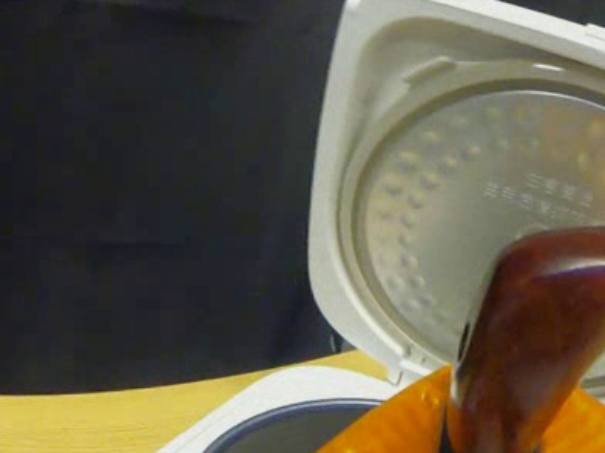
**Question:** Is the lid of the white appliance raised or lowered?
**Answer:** The lid is raised.

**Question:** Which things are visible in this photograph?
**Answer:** A white rice cooker, a light wooden surface, a dark backdrop, a glossy reddish-brown object and bright orange parts are visible.

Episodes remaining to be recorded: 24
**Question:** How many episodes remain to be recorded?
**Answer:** 24 episodes

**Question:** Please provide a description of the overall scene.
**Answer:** A white appliance resembling a rice cooker stands with its lid up on a light wooden surface, in front of a dark backdrop. At the lower right, a glossy reddish-brown object appears close to the camera, together with bright orange parts.

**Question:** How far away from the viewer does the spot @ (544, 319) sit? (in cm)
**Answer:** 7.1 centimetres

